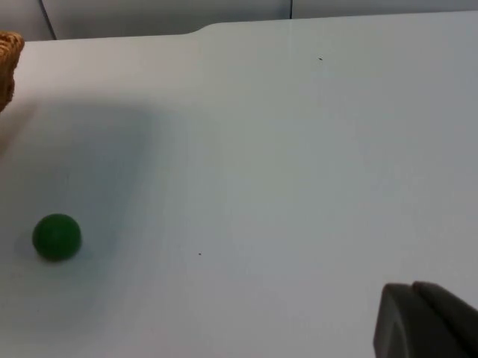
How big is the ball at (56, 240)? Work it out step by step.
Real size ~ 4.8 cm
Edge pixels: (56, 213), (56, 262)
Size in pixels = 262 - 213 = 49 px
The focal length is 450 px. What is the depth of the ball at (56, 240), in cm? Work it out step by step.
Depth = focal length * real size / size in pixels = 450 * 4.8 / 49 = 44.1 cm
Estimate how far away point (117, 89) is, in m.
0.638
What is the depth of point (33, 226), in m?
0.488
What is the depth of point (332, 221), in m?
0.479
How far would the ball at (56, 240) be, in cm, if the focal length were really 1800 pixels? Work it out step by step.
Depth = focal length * real size / size in pixels = 1800 * 4.8 / 49 = 176.3 cm
